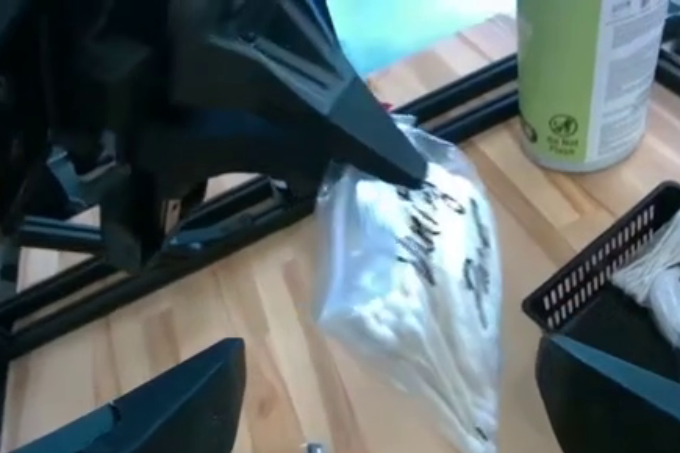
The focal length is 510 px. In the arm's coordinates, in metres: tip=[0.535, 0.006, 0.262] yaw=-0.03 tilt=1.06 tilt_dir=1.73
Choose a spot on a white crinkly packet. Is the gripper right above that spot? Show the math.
White crinkly packet: at (422, 297)
Going straight down, the gripper lands at: (437, 424)
Error right in the image ≈ 0.004 m
Error up in the image ≈ 0.022 m
Image right, in the arm's axes = (cos(yaw), sin(yaw)) = (cos(-0.03), sin(-0.03)) = (1.000, -0.030)
Image up, in the arm's axes = (-sin(yaw), cos(yaw)) = (0.030, 1.000)
Move = error right × image right + error up × image up = 0.004 × (1.000, -0.030) + 0.022 × (0.030, 1.000) = (0.005, 0.022) m
New position = tip + move = (0.535, 0.006) + (0.005, 0.022) = (0.540, 0.028) m
Length of the move = √(0.005² + 0.022²) = 0.023 m
Lined up (within 0.02 m)? 0.023 ≥ 0.02, so no
